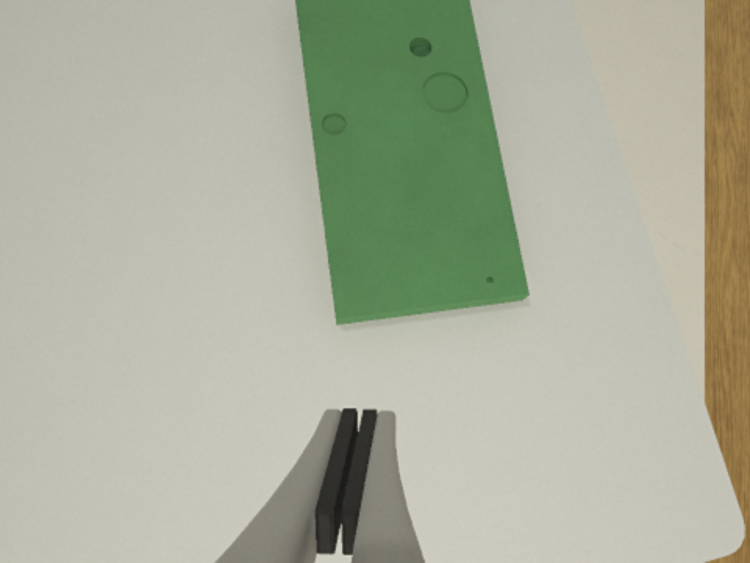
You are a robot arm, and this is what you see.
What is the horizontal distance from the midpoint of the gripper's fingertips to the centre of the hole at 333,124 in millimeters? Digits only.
179
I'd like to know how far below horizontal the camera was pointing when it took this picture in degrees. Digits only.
75
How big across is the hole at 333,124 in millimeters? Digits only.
14
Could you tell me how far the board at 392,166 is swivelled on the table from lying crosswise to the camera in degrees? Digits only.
82
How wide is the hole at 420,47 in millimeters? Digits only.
14
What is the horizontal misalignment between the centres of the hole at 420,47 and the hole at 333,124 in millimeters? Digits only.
76
